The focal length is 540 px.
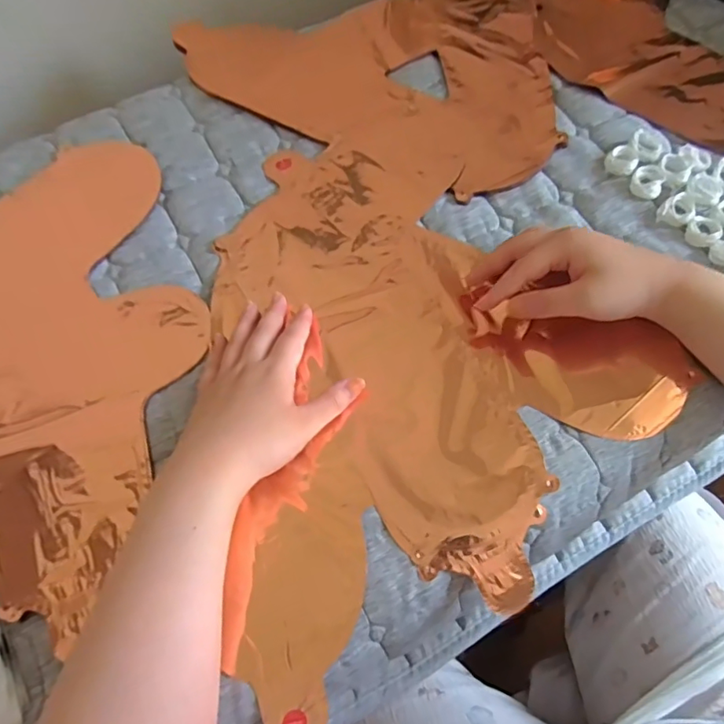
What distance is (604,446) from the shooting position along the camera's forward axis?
0.38m

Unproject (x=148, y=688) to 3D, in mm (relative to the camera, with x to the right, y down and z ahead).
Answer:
(-114, 180, 299)

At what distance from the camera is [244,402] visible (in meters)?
0.38

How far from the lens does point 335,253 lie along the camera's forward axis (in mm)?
497

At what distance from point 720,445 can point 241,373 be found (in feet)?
1.73

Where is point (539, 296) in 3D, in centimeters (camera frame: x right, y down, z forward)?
(13.7, -4.8, 40.0)

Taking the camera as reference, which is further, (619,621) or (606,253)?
(619,621)

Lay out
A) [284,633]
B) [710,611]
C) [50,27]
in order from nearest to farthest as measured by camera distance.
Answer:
1. [284,633]
2. [710,611]
3. [50,27]

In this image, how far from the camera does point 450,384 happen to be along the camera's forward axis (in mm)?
415

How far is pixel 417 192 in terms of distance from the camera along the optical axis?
0.52 metres

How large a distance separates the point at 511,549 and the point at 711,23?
0.60 m

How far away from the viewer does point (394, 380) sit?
429 mm

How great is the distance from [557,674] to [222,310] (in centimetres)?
54.5

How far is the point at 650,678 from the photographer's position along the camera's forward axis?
0.47m

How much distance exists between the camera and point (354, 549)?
1.203 ft

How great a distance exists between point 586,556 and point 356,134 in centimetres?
49.2

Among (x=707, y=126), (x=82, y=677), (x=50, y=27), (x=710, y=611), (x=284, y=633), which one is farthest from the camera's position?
(x=50, y=27)

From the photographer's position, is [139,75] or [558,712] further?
[139,75]

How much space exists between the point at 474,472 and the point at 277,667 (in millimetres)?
183

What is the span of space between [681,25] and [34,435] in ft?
2.40

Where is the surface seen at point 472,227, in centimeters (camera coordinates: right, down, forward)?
(10.4, -11.8, 49.0)

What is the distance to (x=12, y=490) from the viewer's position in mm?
424

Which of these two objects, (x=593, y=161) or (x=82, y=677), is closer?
(x=82, y=677)
